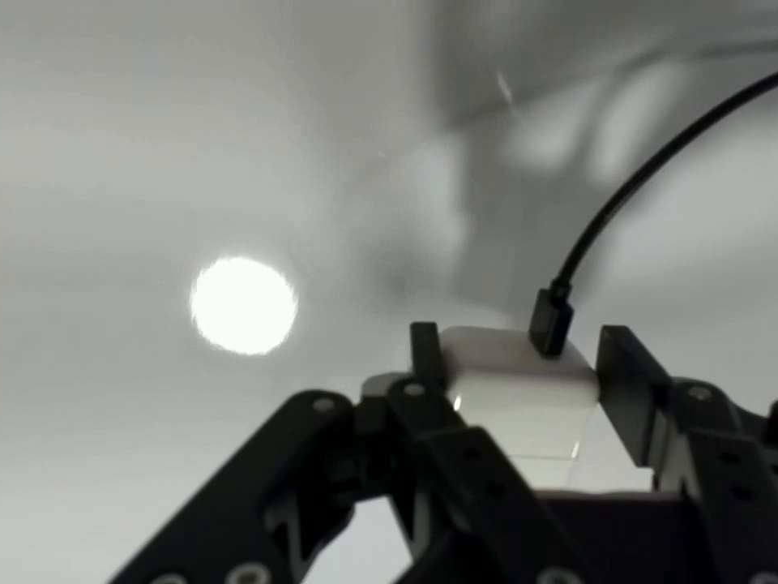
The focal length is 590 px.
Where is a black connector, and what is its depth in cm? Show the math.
Pixel: (552, 311)
Opposite edges: (542, 355), (560, 284)
Apparent size = √((560 - 542)² + (355 - 284)²) = 73 px
Physical size ≈ 2.2 cm
Depth = focal length × physical size / apparent size = 590 × 2.2 / 73 = 17.8 cm
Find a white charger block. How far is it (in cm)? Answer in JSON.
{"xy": [519, 394], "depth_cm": 15.9}
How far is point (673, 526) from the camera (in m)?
0.09
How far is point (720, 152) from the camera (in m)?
0.20
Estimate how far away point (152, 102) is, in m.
0.19
